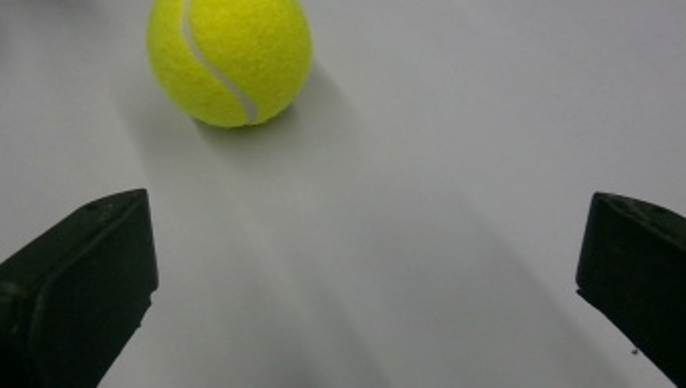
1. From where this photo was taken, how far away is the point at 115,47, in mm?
220 millimeters
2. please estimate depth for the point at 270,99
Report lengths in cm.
17 centimeters
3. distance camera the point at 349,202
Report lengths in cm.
18 centimeters
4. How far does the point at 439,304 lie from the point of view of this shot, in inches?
6 inches
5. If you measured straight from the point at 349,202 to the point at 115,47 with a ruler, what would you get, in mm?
149 millimeters
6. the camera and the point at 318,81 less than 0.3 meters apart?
yes
